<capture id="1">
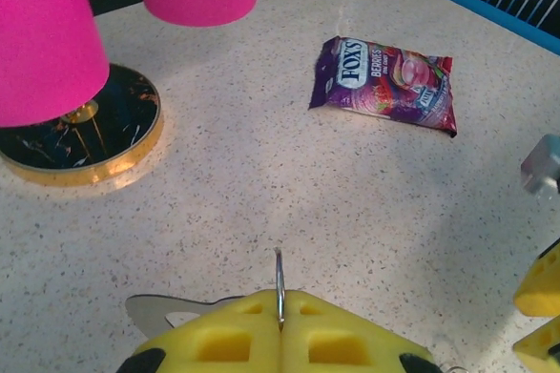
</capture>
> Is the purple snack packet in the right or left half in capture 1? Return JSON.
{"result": "right"}
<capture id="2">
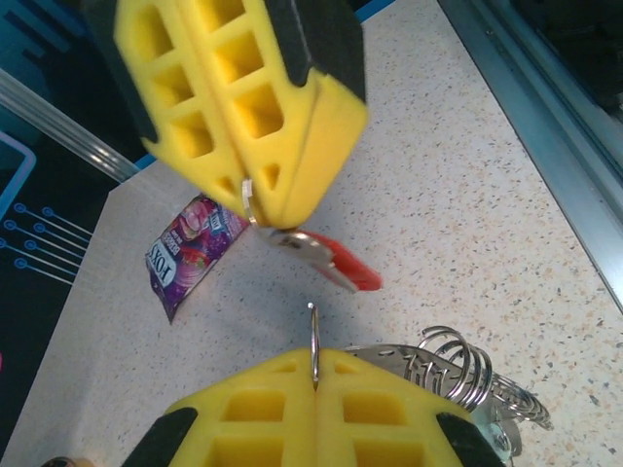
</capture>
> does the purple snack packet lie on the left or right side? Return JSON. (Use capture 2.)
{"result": "left"}
